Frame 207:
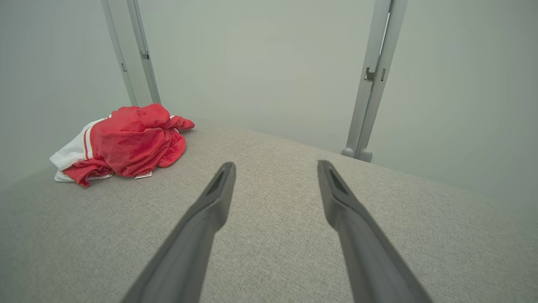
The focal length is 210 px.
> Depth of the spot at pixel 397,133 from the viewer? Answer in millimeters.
Roughly 613 millimetres from the viewpoint.
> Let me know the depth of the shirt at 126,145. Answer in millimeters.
Somewhere near 313 millimetres.
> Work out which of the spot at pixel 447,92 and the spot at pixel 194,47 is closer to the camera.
It looks like the spot at pixel 447,92 is nearer.
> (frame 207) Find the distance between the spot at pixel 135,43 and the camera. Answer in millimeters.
The spot at pixel 135,43 sits about 894 millimetres away.
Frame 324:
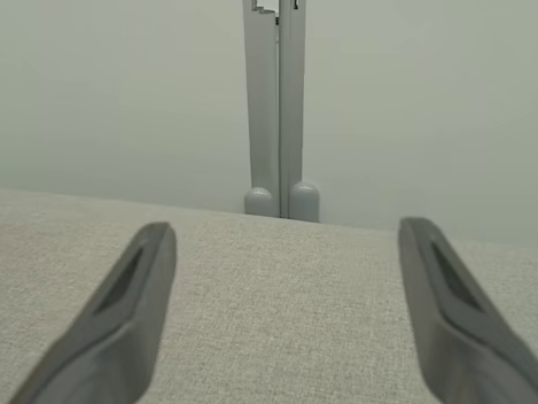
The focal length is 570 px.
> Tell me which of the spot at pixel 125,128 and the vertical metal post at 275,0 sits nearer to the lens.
The vertical metal post at 275,0, I think.
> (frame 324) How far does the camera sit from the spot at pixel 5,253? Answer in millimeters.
Depth: 373 millimetres.
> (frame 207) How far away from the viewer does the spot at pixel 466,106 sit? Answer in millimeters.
It's about 504 millimetres away.
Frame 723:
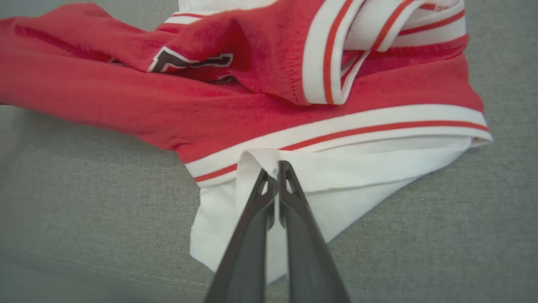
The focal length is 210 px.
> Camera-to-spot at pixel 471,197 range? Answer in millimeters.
Its depth is about 93 millimetres.
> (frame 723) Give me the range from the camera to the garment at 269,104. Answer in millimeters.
It's 113 millimetres away.
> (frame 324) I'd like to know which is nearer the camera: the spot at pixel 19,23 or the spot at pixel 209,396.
The spot at pixel 209,396.
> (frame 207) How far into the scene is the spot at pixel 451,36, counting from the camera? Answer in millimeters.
Its depth is about 463 millimetres.
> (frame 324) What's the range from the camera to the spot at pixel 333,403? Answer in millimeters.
Maybe 254 millimetres.
